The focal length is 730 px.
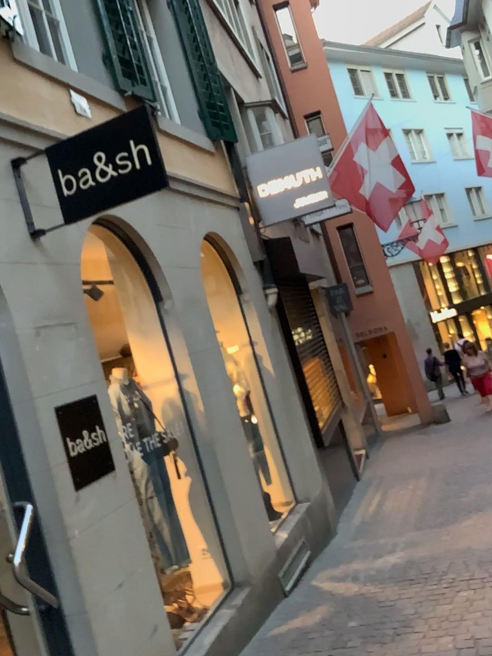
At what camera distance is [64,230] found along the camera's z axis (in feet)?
12.9

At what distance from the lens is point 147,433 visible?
4.88 metres

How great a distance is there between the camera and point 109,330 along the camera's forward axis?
4.48 metres

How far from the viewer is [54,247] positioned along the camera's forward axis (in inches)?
149

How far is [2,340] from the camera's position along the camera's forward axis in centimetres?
329

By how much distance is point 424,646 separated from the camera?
3972 millimetres

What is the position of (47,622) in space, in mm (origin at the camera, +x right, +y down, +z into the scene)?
(-880, 1298, 3315)

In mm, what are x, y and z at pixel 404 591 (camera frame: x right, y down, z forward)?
(1002, 1661, 4809)

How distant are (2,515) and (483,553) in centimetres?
334

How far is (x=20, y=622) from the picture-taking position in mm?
3409

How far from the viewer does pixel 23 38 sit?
13.5 ft

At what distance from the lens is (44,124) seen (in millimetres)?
4090

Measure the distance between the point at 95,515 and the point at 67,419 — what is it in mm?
475

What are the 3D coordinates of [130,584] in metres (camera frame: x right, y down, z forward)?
(-0.57, 1.26, 3.70)
